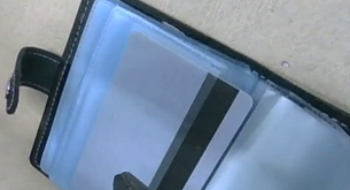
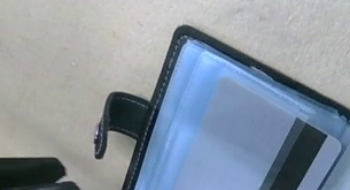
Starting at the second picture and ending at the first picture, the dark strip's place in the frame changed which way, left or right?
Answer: left
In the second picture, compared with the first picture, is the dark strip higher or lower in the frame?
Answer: lower
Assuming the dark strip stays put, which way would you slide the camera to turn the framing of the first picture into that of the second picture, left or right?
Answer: left
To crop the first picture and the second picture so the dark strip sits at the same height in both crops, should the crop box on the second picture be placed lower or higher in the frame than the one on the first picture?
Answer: lower
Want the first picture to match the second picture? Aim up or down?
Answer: up
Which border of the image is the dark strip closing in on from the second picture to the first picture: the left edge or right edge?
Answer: left edge
